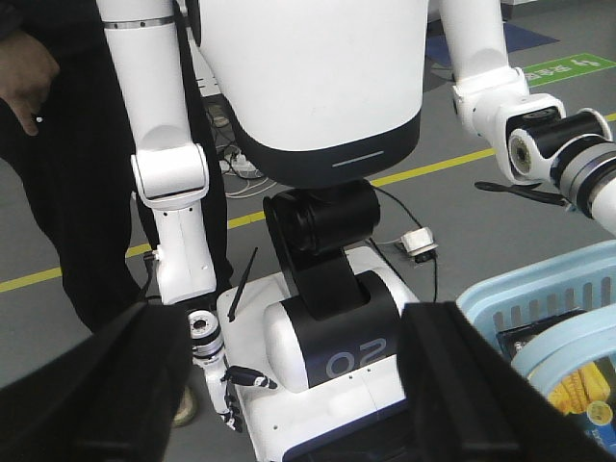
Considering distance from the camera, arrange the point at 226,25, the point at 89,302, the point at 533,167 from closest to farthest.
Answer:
the point at 533,167
the point at 226,25
the point at 89,302

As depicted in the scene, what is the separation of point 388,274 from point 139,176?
563 millimetres

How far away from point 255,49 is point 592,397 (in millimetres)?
491

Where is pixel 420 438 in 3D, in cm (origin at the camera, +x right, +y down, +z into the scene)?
(2.7, 4.9, 10.2)

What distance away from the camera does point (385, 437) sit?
3.037 feet

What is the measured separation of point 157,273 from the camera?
73.9 cm

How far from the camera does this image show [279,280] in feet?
3.88

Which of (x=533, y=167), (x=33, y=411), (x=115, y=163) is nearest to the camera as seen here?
(x=33, y=411)

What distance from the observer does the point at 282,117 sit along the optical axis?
0.58 metres

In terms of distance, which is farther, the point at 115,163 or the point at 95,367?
the point at 115,163

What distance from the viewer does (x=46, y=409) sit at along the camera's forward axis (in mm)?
73

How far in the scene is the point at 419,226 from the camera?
181.1cm

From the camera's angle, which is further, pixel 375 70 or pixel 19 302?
pixel 19 302

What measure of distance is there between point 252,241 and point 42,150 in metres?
1.07

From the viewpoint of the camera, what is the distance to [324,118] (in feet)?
1.92

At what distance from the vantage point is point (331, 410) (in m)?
0.91

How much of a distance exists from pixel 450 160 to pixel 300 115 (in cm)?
174.7

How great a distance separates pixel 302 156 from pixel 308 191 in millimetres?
162

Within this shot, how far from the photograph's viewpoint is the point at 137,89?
597 mm

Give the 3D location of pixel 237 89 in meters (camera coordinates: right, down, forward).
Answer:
(-0.072, -0.151, 0.594)

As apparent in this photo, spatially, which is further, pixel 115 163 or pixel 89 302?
pixel 89 302

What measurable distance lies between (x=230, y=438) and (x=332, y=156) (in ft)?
2.90

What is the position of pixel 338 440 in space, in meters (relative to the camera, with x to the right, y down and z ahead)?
(0.082, 0.438, 0.909)
